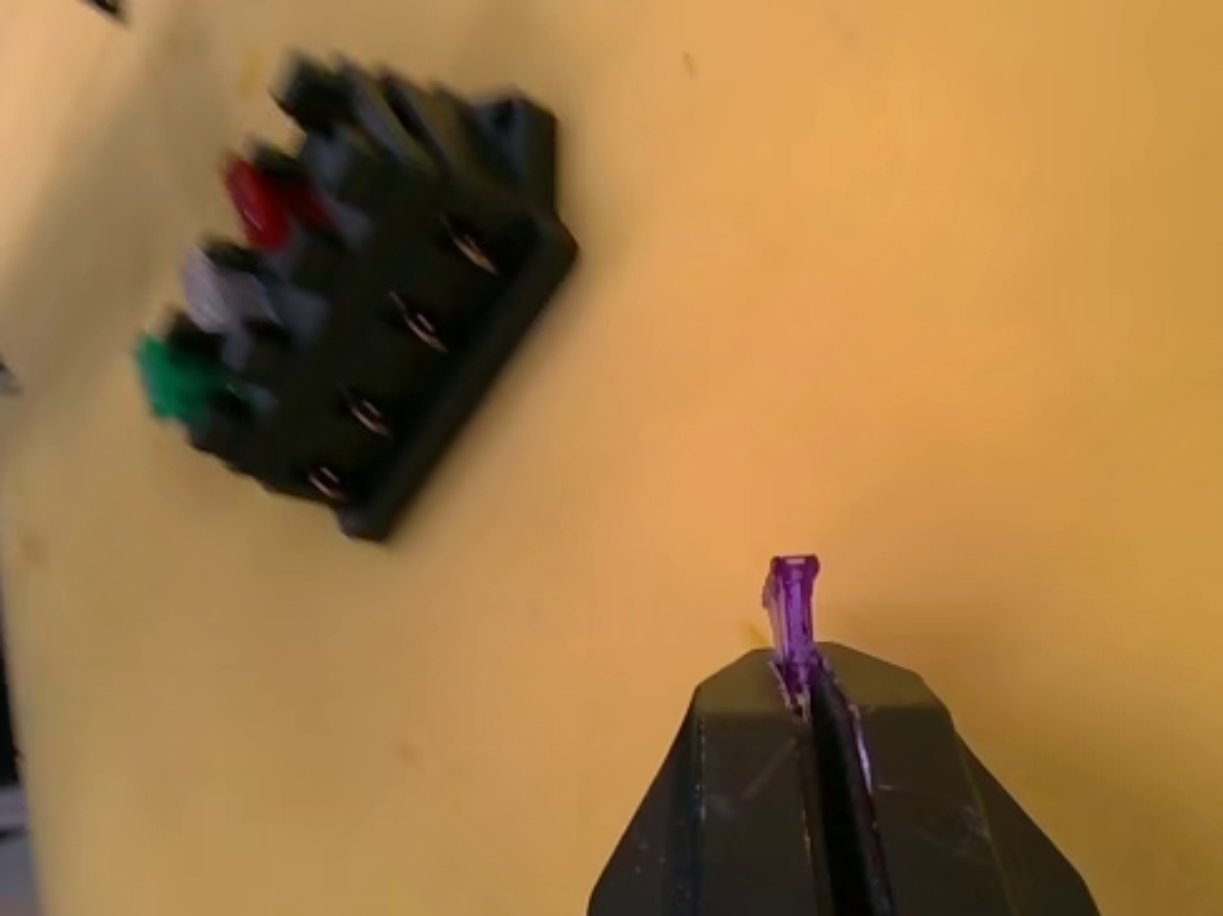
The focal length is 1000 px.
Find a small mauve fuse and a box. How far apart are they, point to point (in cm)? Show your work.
Small mauve fuse: at (793, 605), depth ~ 10.0 cm
Box: at (371, 303), depth ~ 14.5 cm
Gap across the image ~ 7.3 cm
Depth gap = 14.5 - 10.0 = 4.5 cm
Straight-line distance = sqrt(gap across the image**2 + depth gap**2) = sqrt(7.3**2 + 4.5**2) = 8.6 cm
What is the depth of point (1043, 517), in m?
0.097
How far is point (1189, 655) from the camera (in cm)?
8.7
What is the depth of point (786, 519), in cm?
11.6
